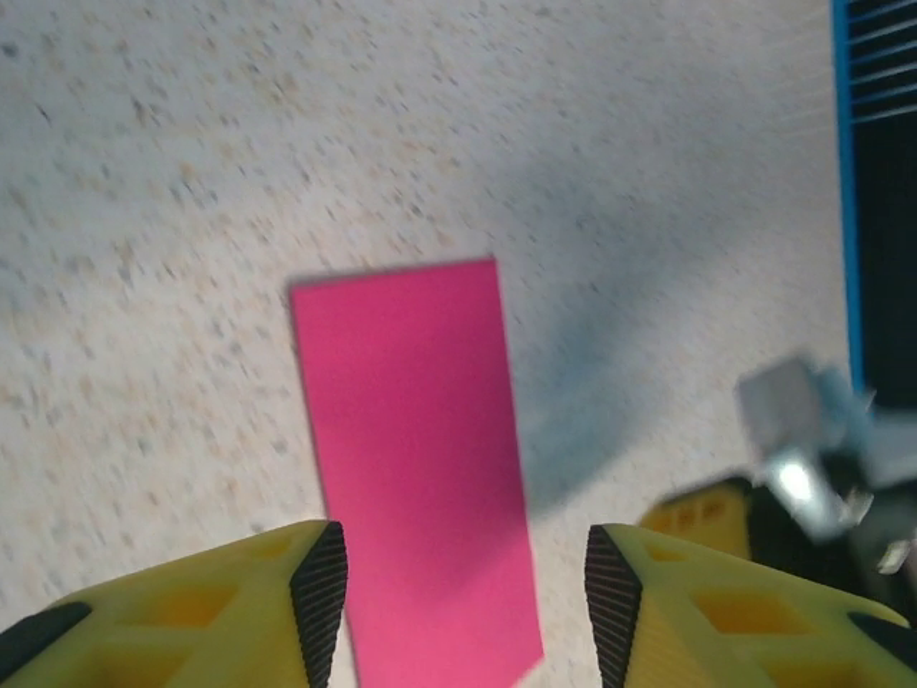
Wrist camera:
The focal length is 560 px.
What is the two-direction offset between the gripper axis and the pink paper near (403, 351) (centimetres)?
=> Move the gripper 2.4 cm left and 2.5 cm down.
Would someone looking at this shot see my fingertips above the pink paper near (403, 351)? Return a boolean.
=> False.
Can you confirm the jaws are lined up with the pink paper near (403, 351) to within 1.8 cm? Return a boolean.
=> false
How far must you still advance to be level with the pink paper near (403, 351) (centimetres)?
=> 11.7 cm from the fingertips.
